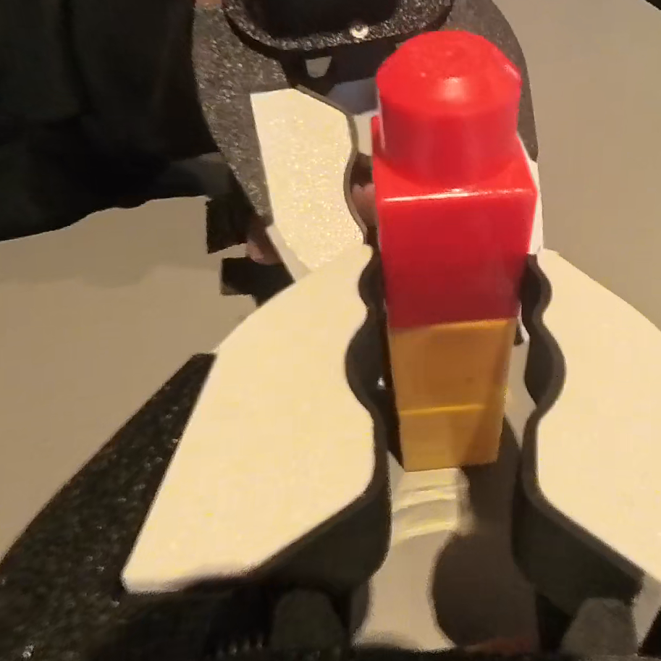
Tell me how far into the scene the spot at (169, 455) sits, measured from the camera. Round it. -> 8 cm
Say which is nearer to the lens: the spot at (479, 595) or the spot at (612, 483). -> the spot at (612, 483)
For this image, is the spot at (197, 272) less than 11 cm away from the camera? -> no
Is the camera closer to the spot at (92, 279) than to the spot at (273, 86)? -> no
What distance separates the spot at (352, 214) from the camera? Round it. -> 17 cm
